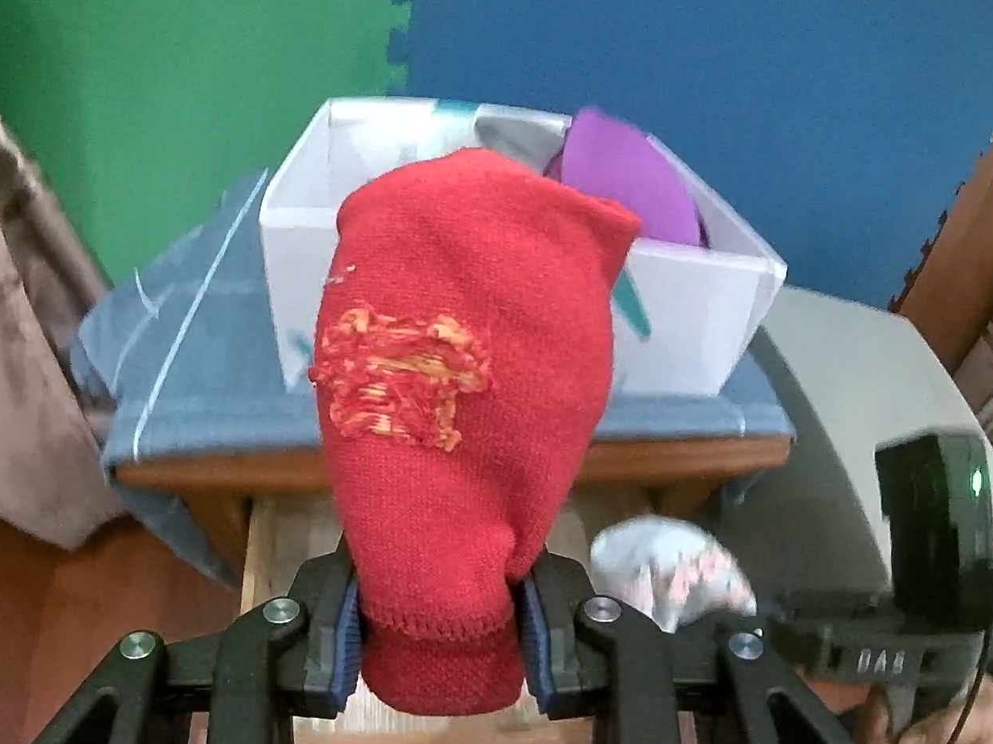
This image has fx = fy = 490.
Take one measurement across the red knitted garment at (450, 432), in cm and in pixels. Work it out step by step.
True size ≈ 4.8 cm
Edge pixels: (319, 407), (581, 457)
Size in the image = √((581 - 319)² + (457 - 407)²) = 267 px
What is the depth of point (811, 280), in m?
0.657
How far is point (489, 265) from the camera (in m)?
0.077
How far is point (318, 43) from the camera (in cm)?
42.9
